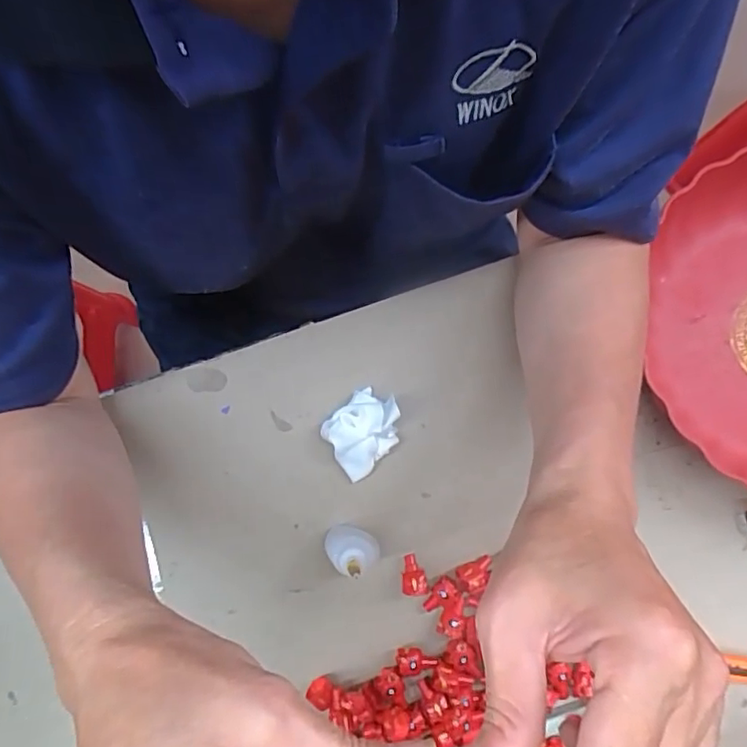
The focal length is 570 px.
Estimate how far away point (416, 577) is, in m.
0.368
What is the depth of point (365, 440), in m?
0.368
